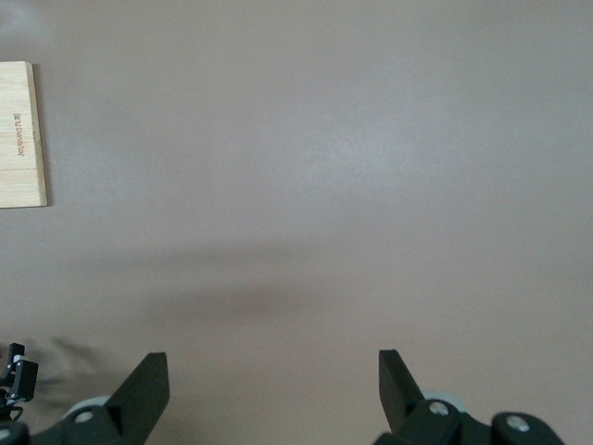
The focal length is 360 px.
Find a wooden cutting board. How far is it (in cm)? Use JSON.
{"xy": [21, 162], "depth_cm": 59.9}
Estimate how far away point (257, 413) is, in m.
0.641
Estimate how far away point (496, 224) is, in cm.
59.9
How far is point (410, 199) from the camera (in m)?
0.599
